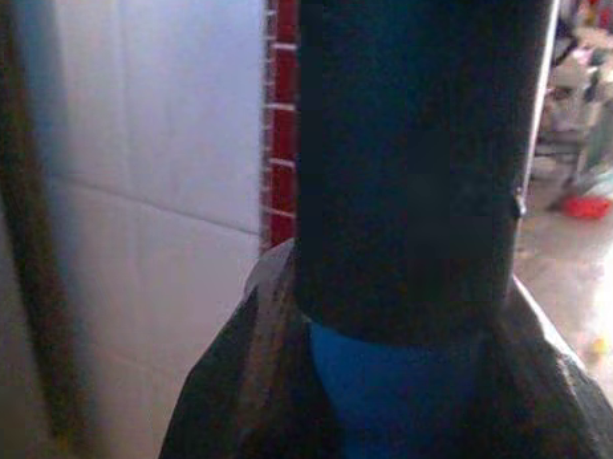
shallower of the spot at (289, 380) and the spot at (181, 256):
The spot at (289, 380)
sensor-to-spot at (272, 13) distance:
46.0 centimetres
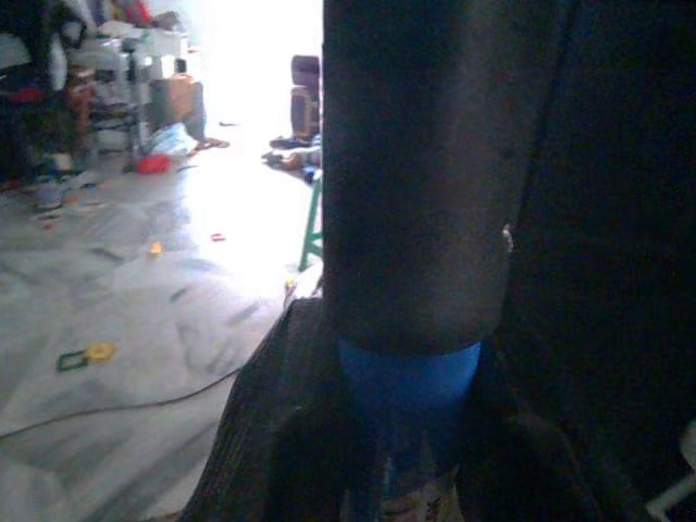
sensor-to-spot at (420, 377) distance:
6.2 centimetres
